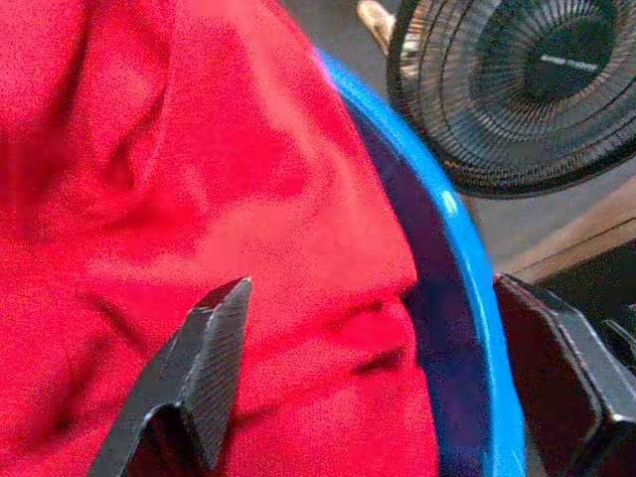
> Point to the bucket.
(467, 329)
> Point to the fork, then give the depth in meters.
Fork not found
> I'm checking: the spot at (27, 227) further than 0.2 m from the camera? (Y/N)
N
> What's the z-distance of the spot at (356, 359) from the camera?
0.133 m
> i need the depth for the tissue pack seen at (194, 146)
Tissue pack not visible
